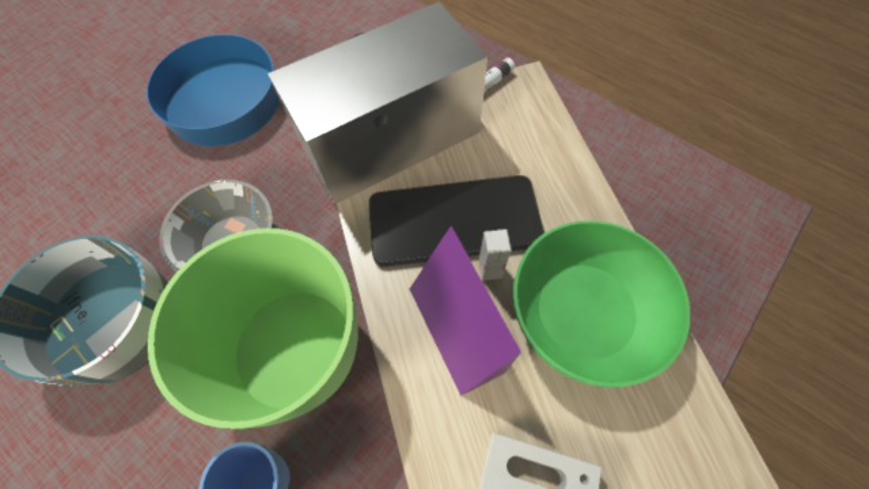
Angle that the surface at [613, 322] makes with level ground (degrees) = 0
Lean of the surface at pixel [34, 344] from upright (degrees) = 7
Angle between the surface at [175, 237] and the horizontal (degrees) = 62
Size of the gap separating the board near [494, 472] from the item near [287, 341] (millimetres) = 106
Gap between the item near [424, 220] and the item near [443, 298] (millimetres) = 9
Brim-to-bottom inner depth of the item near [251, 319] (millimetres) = 83
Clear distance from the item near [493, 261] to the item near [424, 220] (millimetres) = 5
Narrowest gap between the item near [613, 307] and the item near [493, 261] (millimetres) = 8
